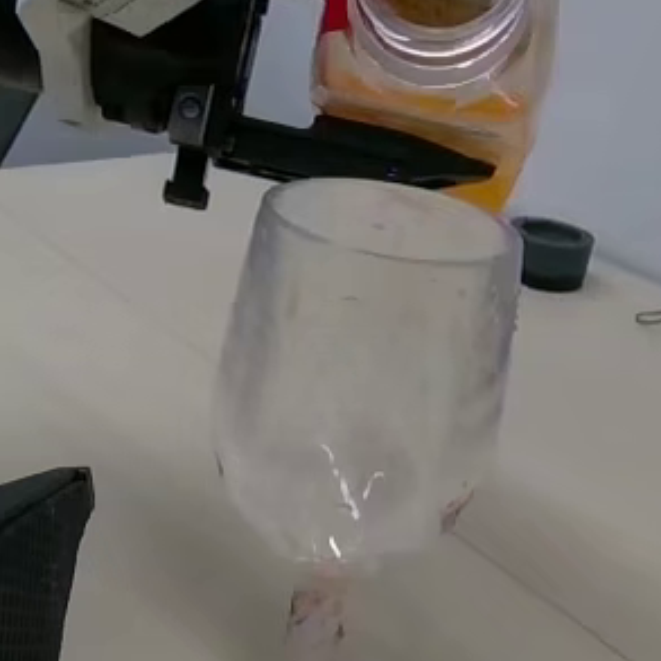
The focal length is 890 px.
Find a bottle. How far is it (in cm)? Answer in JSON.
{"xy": [438, 21], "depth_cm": 21.2}
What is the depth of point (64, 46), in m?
0.212
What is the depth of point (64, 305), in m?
0.537
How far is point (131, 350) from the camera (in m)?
0.497
